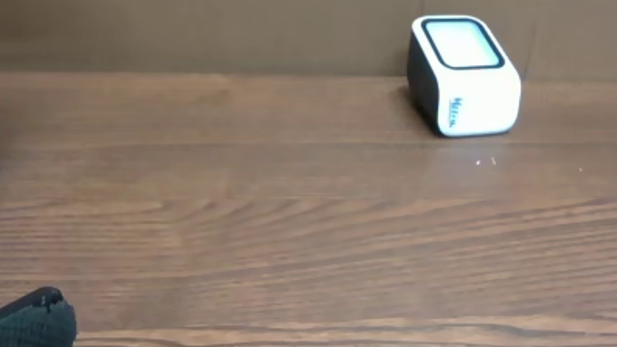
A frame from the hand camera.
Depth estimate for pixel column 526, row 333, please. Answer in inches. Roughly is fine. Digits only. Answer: 12
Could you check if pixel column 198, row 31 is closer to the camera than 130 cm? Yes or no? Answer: Yes.
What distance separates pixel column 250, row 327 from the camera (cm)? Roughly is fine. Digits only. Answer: 30
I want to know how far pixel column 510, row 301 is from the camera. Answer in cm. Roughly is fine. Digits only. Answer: 32
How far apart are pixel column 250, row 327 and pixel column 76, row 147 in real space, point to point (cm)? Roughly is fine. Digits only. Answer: 27
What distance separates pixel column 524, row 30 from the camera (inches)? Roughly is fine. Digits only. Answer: 23
